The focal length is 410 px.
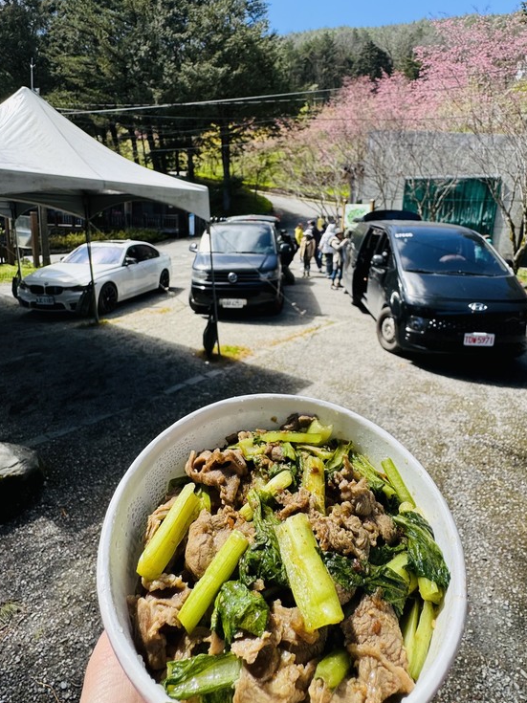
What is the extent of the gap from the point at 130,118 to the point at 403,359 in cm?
2513

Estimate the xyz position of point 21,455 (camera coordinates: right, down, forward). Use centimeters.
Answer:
(-176, 73, 313)

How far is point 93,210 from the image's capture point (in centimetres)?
796

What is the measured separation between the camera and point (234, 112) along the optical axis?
2358 centimetres

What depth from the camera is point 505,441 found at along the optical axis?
13.0 feet

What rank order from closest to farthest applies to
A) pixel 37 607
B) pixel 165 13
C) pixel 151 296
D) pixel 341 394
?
pixel 37 607 → pixel 341 394 → pixel 151 296 → pixel 165 13

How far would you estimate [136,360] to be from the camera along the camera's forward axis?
5911mm

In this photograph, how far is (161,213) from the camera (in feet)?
79.9

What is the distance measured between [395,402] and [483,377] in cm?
160

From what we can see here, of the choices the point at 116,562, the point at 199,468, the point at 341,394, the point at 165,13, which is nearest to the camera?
the point at 116,562

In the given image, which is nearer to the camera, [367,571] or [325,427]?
[367,571]

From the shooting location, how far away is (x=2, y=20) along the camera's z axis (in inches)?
982

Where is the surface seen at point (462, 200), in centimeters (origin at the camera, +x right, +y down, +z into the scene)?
(823, -632, 1632)

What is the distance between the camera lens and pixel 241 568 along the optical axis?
0.98 meters

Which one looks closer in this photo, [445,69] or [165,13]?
[445,69]

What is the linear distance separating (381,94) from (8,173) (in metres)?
21.1

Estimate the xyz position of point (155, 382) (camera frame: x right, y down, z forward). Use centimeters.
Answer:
(-133, 33, 518)

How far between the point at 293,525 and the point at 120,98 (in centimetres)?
2752

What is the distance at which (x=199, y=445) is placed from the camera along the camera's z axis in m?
1.30

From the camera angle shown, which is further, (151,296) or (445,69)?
(445,69)

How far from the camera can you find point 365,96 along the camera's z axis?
1977cm

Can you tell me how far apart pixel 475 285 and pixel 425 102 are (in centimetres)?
1631

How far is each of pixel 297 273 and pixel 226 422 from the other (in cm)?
1299
